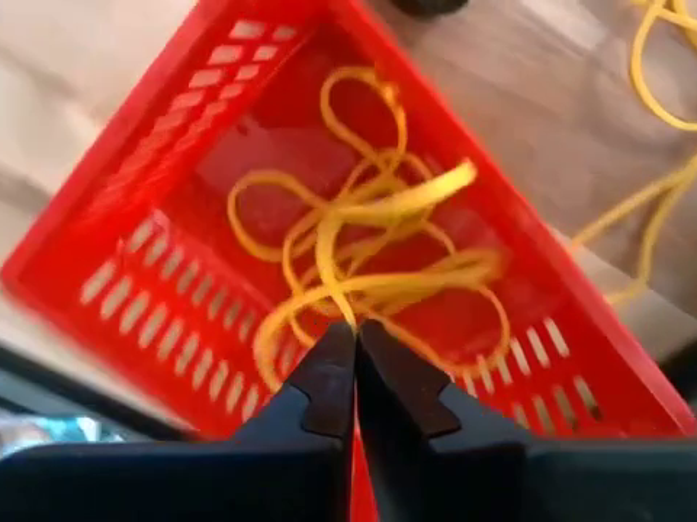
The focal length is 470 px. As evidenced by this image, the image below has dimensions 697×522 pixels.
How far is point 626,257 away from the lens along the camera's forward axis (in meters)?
0.163

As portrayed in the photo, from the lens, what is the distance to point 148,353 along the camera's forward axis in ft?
0.452

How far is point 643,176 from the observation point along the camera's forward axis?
0.148m

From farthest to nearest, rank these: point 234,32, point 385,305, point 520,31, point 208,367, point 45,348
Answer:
1. point 45,348
2. point 385,305
3. point 208,367
4. point 520,31
5. point 234,32

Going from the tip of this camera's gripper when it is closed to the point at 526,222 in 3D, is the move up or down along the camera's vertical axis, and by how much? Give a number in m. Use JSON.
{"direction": "up", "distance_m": 0.027}

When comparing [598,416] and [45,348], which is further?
[45,348]

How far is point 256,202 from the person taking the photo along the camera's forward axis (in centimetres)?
15.9

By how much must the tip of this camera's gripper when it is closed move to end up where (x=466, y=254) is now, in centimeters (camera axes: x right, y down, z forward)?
(3.7, -2.1, 5.2)

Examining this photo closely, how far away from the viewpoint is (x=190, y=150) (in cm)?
14.0

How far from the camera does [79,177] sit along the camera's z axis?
9.8 cm

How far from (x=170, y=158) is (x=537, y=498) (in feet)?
0.407

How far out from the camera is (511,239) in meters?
0.155

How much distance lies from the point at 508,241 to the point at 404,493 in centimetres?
10.7

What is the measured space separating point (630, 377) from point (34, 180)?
0.650ft

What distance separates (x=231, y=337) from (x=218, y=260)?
0.029m

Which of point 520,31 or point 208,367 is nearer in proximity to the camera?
point 520,31

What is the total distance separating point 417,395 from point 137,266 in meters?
0.113

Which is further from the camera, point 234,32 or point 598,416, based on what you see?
point 598,416

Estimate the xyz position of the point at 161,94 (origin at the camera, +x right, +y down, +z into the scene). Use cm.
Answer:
(-3.7, -3.3, 9.0)

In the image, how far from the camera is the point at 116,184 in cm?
11.3

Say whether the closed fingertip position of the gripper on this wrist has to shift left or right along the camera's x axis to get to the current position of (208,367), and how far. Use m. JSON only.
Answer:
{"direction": "left", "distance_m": 0.049}

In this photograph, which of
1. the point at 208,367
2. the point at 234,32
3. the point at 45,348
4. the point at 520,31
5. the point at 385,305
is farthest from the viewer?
the point at 45,348

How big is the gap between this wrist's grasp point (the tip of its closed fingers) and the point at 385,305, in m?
0.065

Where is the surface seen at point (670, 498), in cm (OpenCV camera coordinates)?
(2.4, 1.8, 3.7)

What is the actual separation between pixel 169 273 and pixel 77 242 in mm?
37

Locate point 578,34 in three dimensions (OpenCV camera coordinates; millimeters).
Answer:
(61, -60, 129)

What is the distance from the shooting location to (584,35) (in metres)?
0.129
